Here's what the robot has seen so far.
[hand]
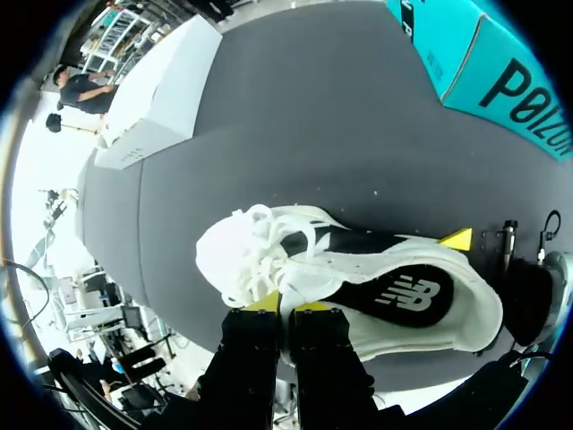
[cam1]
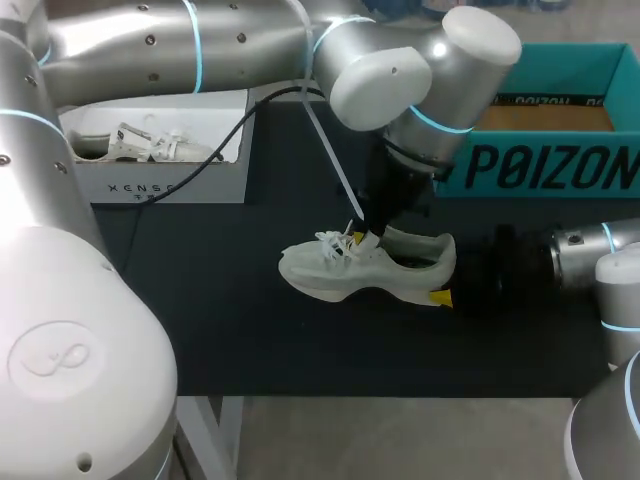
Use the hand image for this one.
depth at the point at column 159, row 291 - 31.4 cm
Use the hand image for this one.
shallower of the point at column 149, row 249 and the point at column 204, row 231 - The point at column 204, row 231
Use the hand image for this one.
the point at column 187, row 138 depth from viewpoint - 26.8 cm
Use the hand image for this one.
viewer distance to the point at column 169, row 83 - 19.4 cm
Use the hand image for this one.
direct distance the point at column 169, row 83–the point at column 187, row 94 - 4.3 cm
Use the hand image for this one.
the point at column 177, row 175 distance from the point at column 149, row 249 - 18.0 cm
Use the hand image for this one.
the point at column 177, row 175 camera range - 28.0 cm
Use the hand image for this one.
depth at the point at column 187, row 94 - 23.5 cm
